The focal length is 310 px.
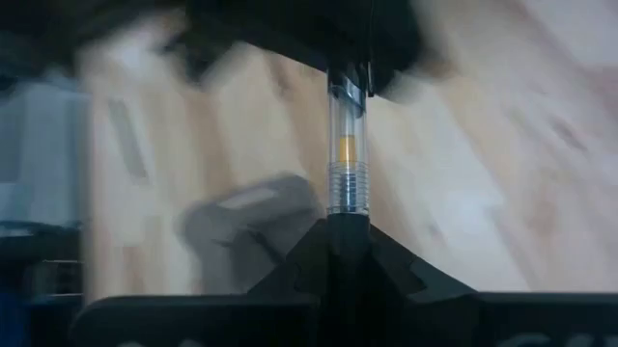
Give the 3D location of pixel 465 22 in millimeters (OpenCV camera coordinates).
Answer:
(188, -183, 375)

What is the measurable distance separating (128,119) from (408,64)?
0.504 meters

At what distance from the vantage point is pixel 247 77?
1.458 feet

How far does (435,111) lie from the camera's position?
1.148ft

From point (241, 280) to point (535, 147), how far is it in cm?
33.5

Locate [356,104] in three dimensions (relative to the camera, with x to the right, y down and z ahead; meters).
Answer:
(0.014, -0.021, 0.094)

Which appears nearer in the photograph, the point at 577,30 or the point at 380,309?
the point at 380,309

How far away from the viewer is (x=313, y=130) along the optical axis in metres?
0.387

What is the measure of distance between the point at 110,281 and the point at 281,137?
0.942 ft

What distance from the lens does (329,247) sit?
0.083m

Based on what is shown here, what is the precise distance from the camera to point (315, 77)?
1.349 feet

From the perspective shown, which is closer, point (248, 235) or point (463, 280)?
point (463, 280)

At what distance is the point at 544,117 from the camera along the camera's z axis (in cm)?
31.5

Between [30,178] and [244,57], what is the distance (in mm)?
403

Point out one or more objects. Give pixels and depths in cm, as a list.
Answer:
- pen [347,155]: 8.9 cm

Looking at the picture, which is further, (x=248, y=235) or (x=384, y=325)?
(x=248, y=235)

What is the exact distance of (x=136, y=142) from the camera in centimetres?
46.6

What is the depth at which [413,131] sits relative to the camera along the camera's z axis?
350 mm
